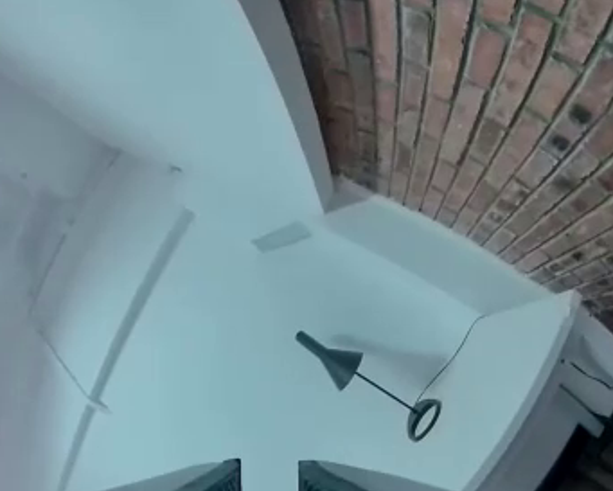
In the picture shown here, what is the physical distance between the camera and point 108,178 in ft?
4.818

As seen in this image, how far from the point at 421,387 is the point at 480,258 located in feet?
1.534

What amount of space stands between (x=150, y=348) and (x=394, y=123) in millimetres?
1276

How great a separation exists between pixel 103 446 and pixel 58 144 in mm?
1762

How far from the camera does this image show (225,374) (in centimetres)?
97.0

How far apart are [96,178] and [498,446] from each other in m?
2.161

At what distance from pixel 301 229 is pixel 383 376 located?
24.08 inches

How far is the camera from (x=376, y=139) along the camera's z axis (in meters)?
0.705

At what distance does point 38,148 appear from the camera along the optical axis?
44.74 inches

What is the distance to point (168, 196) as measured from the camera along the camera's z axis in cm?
129.0

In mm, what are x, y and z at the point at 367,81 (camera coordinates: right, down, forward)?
(128, -338, 555)

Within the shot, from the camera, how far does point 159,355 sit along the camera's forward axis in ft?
3.479

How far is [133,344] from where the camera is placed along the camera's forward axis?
1109 millimetres

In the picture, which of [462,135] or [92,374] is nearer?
[462,135]

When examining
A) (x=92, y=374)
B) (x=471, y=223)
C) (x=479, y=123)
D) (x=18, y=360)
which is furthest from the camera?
(x=18, y=360)

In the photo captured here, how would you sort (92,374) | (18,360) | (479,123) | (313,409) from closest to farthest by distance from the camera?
(479,123) → (313,409) → (92,374) → (18,360)

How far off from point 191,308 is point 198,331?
0.376 feet

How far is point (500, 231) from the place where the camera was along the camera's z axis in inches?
26.87

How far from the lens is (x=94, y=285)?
1225 mm

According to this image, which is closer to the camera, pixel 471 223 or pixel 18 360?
pixel 471 223

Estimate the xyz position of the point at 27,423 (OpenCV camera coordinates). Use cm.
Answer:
(-193.8, 109.9, 101.4)

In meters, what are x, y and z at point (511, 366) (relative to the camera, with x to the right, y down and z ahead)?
(0.415, 0.207, 0.447)
